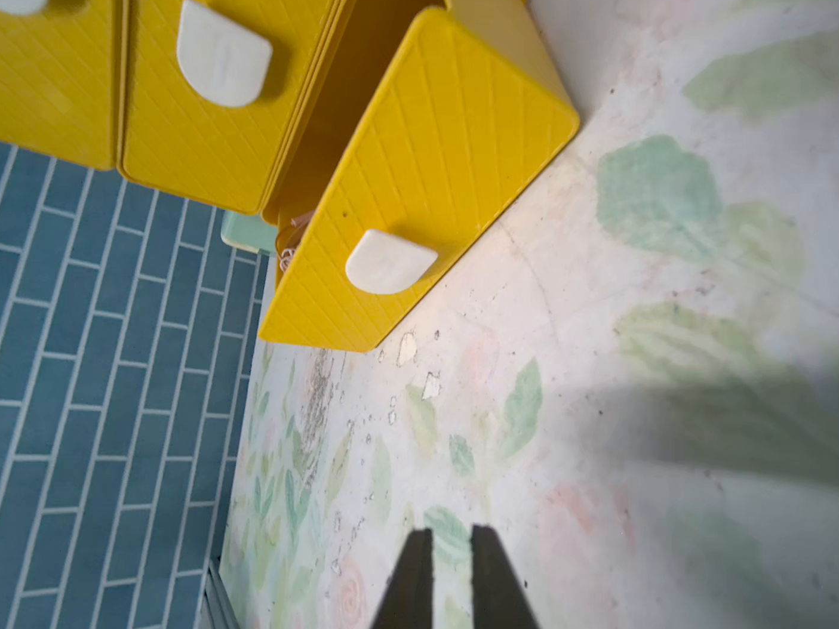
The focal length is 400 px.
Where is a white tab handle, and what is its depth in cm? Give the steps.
Pixel: (223, 54)
Edges: (198, 92), (234, 22)
Span in pixels = sqrt((234 - 198)^2 + (92 - 22)^2) = 79 px
Actual span: about 3.5 cm
Distance = focal length * actual span / span in pixels = 400 * 3.5 / 79 = 17.7 cm
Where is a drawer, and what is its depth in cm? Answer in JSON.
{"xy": [8, 76], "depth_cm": 17.7}
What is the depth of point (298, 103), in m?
0.203
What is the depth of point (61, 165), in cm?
58.5
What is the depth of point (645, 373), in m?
0.116
